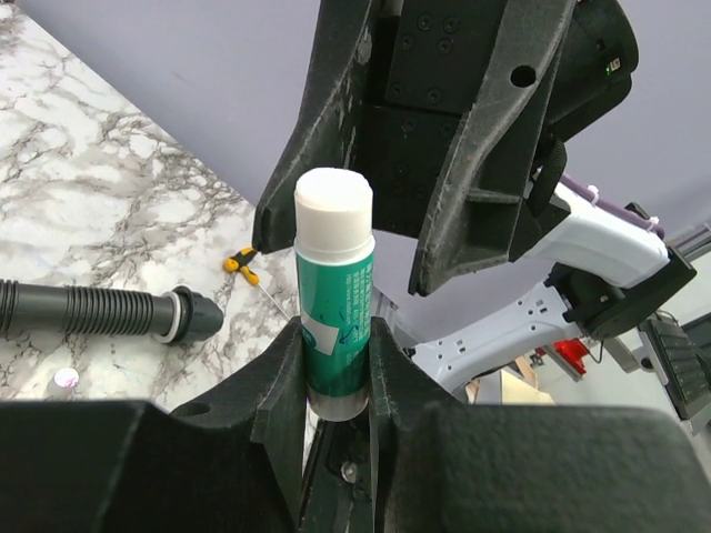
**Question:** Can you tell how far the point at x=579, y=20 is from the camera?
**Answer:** 206mm.

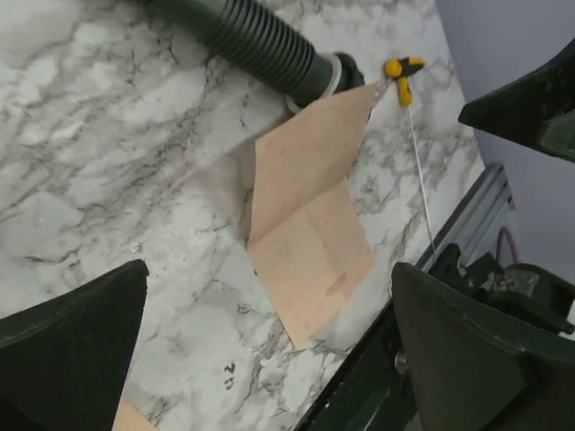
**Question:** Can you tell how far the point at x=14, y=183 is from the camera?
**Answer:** 231mm.

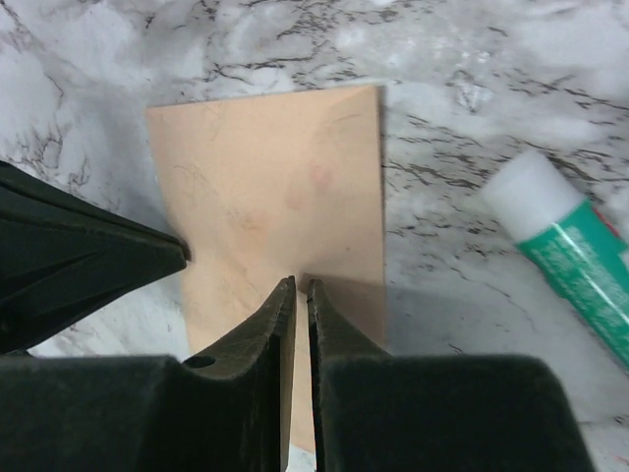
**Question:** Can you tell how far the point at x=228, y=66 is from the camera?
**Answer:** 144mm.

